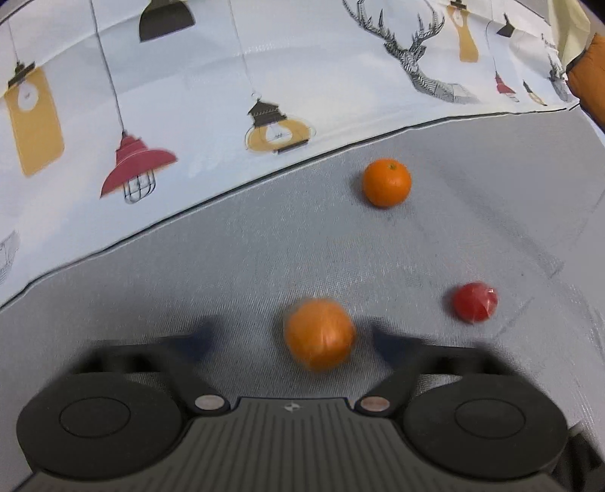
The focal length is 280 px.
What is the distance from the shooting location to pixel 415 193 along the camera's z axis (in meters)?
0.215

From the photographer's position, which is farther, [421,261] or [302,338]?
[421,261]

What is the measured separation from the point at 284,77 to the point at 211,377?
283 mm

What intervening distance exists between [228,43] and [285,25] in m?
0.066

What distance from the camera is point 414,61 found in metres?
0.300

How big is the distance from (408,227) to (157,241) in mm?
188

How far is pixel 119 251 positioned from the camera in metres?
0.187

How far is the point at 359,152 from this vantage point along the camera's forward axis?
238 mm

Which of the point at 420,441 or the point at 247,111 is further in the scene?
the point at 247,111

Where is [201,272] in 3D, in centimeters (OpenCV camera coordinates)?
(-6.2, 1.3, 18.1)

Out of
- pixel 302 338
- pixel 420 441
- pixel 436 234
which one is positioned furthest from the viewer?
pixel 436 234

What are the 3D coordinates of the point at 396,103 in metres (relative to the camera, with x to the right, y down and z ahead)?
(0.118, -0.172, 0.278)

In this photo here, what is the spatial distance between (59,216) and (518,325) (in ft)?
1.332

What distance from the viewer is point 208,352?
0.156 m

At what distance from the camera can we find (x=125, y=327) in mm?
160

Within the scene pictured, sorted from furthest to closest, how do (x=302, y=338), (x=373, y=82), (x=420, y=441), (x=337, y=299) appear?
(x=373, y=82)
(x=337, y=299)
(x=302, y=338)
(x=420, y=441)

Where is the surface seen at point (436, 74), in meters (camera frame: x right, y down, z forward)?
(0.207, -0.259, 0.311)

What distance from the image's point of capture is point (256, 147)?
23.6 centimetres

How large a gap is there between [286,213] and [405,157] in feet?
0.421

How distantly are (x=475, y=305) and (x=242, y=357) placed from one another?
0.152 m

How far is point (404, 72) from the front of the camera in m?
0.297

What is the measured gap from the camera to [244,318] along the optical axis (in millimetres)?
167

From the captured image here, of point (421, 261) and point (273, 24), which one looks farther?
point (273, 24)
